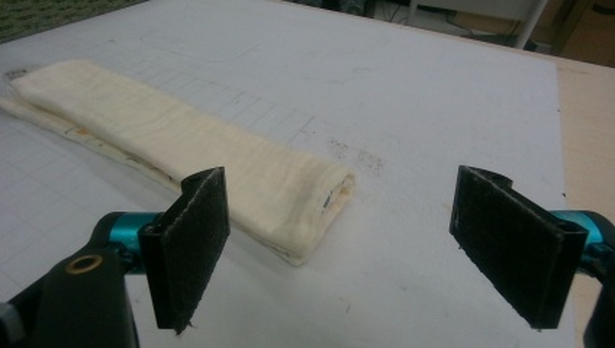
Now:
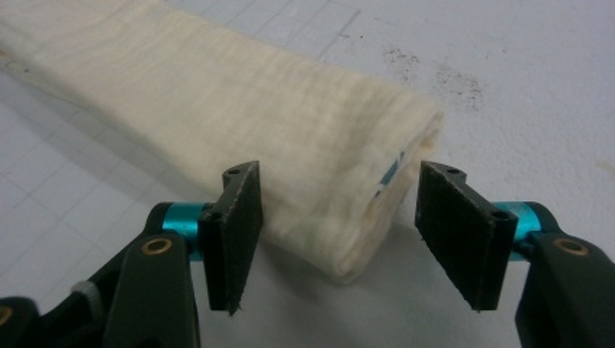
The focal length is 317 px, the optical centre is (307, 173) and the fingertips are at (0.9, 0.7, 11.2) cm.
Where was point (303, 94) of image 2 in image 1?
[278, 164]
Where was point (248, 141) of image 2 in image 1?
[246, 187]
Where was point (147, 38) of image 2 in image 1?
[186, 128]
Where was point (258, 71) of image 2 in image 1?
[253, 151]
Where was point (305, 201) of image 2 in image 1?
[280, 217]
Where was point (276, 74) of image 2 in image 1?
[263, 153]
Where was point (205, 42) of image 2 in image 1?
[221, 133]
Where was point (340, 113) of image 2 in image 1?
[298, 174]
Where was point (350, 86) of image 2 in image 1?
[305, 160]
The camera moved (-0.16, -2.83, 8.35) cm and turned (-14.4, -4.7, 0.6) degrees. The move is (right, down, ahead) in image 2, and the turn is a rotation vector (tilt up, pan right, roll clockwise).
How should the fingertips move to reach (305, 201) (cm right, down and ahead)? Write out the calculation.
Same point in image 1: (280, 217)
Lens distortion: small
Without the rotation = (280, 217) rotated by (14.4, 4.7, -0.6) degrees = (306, 137)
Parallax in y = 137 - 201 = -64 px
Pixels from centre = 137 - 173 = -36 px
Depth = (focal length * move down - pixels from centre * move ahead) / parallax = (317 * (-2.83) - (-36) * 8.35) / (-64) = (-897.11 - (-300.6)) / (-64) = -596.51 / (-64) = 9.3 cm
Right of the camera = (x - centre x) * depth / focal length = (305 - 307) * 9.3 / 317 = -0.1 cm
Down from the camera = (y - centre y) * depth / focal length = (201 - 173) * 9.3 / 317 = 0.8 cm
From the fingertips = (right, down, depth) - fingertips = (-0.1, 0.8, 9.3) - (0.9, 0.7, 11.2) = (-1.0, 0.1, -1.9) cm
Between the fingers? yes
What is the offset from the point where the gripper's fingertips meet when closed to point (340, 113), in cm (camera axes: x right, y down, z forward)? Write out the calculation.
Same point in image 1: (298, 174)
Lens distortion: small
Without the rotation = (298, 174) rotated by (14.4, 4.7, -0.6) degrees = (324, 93)
Parallax in y = 93 - 113 = -20 px
Pixels from centre = 93 - 173 = -80 px
Depth = (focal length * move down - pixels from centre * move ahead) / parallax = (317 * (-2.83) - (-80) * 8.35) / (-20) = (-897.11 - (-668)) / (-20) = -229.11 / (-20) = 11.5 cm
Right of the camera = (x - centre x) * depth / focal length = (340 - 307) * 11.5 / 317 = 1.2 cm
Down from the camera = (y - centre y) * depth / focal length = (113 - 173) * 11.5 / 317 = -2.2 cm
From the fingertips = (right, down, depth) - fingertips = (1.2, -2.2, 11.5) - (0.9, 0.7, 11.2) = (0.3, -2.9, 0.3) cm
Between the fingers? no
